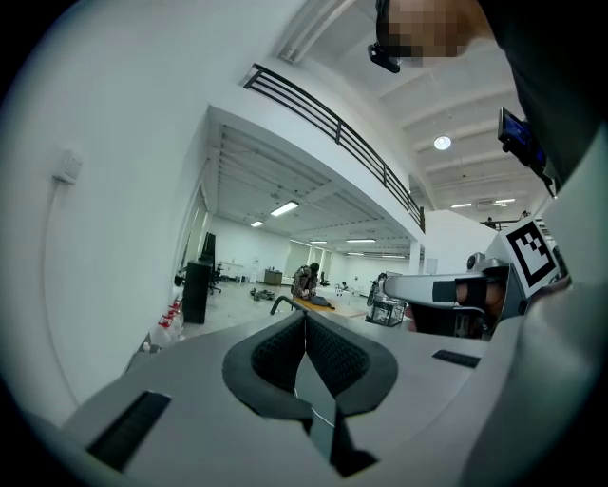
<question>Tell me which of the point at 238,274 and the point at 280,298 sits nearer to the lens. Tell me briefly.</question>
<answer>Going with the point at 280,298.</answer>
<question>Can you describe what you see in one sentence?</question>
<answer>A fisheye view of a large white indoor workspace with a black-railed balcony above, dark gripper fingers in front, a person close by at the upper right and someone else in the background.</answer>
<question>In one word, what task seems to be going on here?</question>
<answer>Unclear</answer>
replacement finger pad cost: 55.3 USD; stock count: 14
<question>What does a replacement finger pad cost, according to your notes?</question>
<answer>55.3 USD</answer>
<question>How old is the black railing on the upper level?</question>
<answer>I can't tell the railing's age from a picture.</answer>
